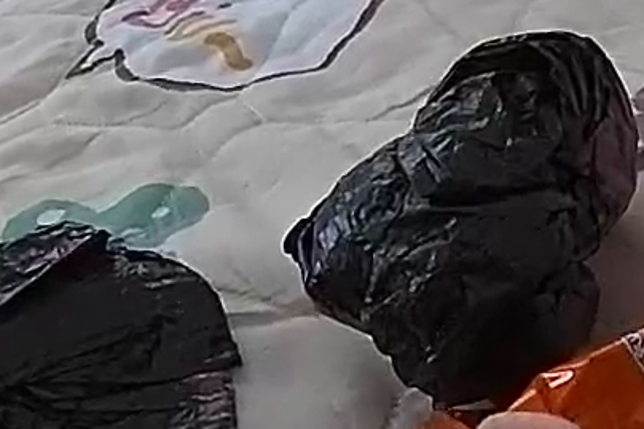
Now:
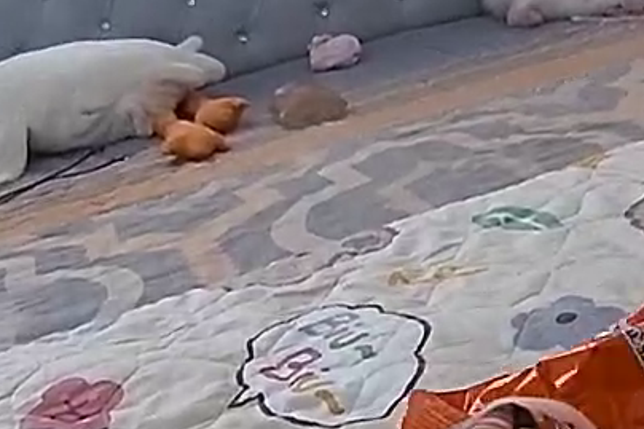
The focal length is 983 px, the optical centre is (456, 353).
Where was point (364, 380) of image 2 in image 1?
[288, 13]
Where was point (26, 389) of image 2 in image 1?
out of view
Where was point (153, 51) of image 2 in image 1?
out of view
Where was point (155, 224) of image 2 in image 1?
out of view
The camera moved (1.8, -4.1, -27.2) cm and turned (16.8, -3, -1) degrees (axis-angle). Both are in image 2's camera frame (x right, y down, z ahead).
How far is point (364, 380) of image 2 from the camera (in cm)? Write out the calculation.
Match in image 1: (288, 13)
Lens distortion: too large to triangulate
Estimated depth ≈ 67.8 cm
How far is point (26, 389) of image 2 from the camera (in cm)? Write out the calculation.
Match in image 1: out of view, so can't triangulate
Estimated depth ≈ 72.9 cm
